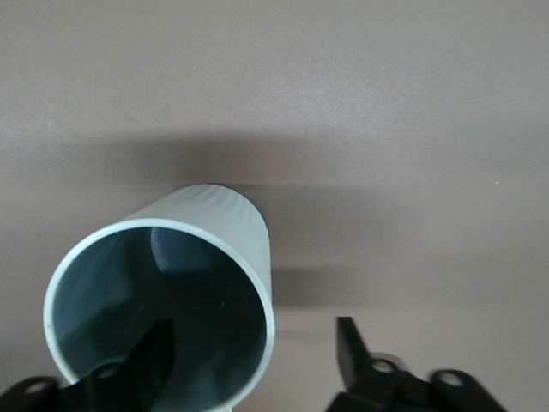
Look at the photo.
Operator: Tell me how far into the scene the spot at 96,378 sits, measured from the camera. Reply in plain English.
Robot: The spot at 96,378 lies at roughly 4.1 inches from the camera.
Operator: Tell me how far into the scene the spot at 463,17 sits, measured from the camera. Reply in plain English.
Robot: The spot at 463,17 lies at roughly 7.0 inches from the camera.
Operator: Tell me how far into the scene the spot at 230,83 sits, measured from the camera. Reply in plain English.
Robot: The spot at 230,83 lies at roughly 7.3 inches from the camera.
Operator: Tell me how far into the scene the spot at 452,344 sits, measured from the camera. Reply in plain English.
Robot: The spot at 452,344 lies at roughly 8.8 inches from the camera.
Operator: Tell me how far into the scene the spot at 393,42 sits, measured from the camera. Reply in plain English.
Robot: The spot at 393,42 lies at roughly 7.2 inches from the camera.
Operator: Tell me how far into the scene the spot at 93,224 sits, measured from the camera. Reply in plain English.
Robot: The spot at 93,224 lies at roughly 8.1 inches from the camera.
